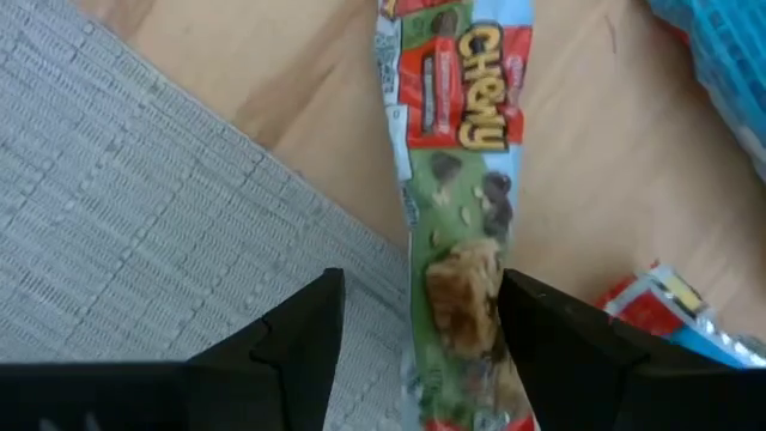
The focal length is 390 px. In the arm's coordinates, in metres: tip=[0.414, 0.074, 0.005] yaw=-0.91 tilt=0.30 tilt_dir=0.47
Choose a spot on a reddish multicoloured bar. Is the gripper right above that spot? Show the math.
Reddish multicoloured bar: pixel (461, 205)
Spot straight below the gripper: (421, 283)
Error right in the image ≈ 0.007 m
Error up in the image ≈ 0.022 m
Image right, in the arm's axes = (cos(yaw), sin(yaw)) = (cos(-0.91), sin(-0.91)) = (0.614, -0.790)
Image up, in the arm's axes = (-sin(yaw), cos(yaw)) = (0.790, 0.614)
Move = error right × image right + error up × image up = 0.007 × (0.614, -0.790) + 0.022 × (0.790, 0.614) = (0.022, 0.008) m
New position = tip + move = (0.414, 0.074) + (0.022, 0.008) = (0.436, 0.082) m
Length of the move = √(0.022² + 0.008²) = 0.023 m
Lined up (within 0.02 m)? 0.023 ≥ 0.02, so no
